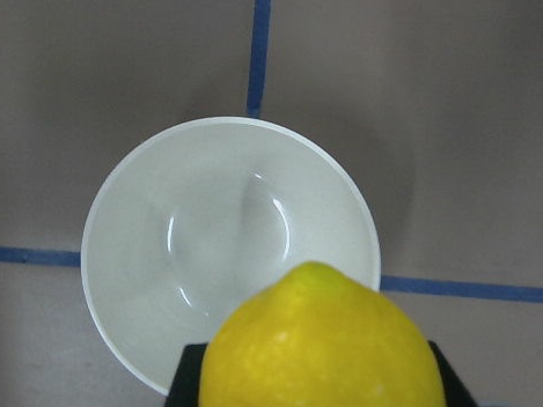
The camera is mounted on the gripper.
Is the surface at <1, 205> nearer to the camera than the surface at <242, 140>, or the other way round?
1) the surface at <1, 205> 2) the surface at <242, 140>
2
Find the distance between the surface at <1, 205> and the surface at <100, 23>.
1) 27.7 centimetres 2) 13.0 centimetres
2
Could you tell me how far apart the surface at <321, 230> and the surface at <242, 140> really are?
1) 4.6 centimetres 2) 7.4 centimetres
2
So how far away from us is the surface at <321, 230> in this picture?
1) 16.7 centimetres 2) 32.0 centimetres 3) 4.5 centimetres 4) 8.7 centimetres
2
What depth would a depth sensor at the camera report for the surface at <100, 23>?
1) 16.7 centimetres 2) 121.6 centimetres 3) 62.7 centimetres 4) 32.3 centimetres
4
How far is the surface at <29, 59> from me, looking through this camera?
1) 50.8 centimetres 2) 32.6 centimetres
2
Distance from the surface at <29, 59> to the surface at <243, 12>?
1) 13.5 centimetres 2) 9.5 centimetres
1
